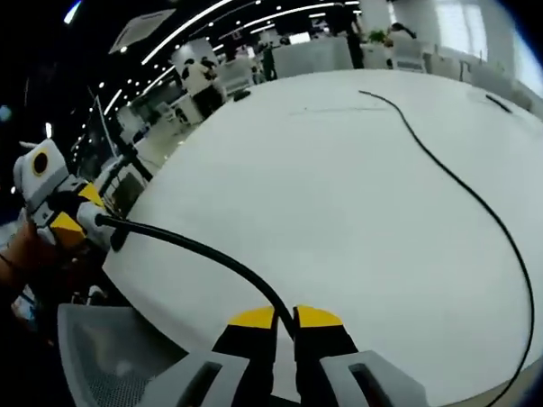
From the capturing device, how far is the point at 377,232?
19.8 cm

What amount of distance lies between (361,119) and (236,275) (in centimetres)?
41.0

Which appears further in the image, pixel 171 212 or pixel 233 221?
pixel 171 212

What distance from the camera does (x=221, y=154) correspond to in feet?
1.573

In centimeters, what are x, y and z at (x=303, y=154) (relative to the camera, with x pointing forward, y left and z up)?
(35.1, -5.9, 9.4)

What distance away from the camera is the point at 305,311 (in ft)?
0.298

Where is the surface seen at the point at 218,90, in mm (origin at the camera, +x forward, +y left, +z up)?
(3111, 1033, 2187)

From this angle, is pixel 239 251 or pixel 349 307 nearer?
pixel 349 307

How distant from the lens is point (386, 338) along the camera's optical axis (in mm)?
120

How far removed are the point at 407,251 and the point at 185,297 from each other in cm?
29.6

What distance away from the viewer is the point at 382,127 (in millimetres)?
331

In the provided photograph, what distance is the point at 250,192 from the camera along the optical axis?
0.330 m

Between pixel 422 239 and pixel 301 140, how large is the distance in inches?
12.01

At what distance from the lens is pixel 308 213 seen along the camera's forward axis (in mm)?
255

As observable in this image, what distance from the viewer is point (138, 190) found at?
5.700 ft

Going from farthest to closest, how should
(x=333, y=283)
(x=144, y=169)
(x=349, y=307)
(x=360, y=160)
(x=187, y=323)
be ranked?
(x=144, y=169) > (x=360, y=160) > (x=187, y=323) > (x=333, y=283) > (x=349, y=307)

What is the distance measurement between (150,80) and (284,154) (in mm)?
6240

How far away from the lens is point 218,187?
0.377 meters

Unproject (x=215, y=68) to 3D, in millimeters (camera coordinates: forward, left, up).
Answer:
(2411, 910, 2175)

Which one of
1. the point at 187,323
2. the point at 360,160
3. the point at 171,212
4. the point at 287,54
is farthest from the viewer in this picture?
the point at 287,54

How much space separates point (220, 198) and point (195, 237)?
0.285 feet

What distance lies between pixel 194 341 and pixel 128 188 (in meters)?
2.062

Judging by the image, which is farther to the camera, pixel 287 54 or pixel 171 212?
pixel 287 54
